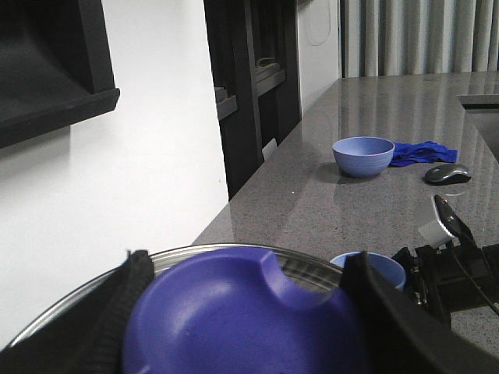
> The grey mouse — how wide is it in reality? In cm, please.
4.7
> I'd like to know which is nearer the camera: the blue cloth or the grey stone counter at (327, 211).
grey stone counter
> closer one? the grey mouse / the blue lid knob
blue lid knob
